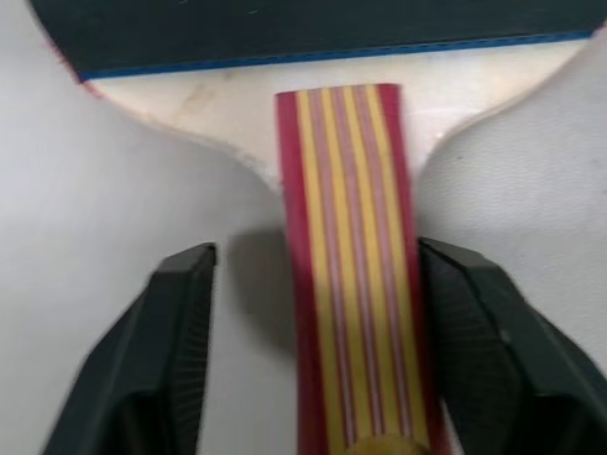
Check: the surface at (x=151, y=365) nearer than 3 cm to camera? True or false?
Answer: false
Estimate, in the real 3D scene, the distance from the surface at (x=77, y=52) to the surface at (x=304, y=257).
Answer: about 6.8 cm
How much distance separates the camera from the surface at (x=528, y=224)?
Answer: about 11.1 cm
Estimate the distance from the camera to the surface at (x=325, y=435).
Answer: about 8.1 cm
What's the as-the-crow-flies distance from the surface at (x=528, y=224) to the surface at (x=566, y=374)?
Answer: about 5.2 cm
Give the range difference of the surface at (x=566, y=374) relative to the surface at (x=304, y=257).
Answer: about -2.2 cm
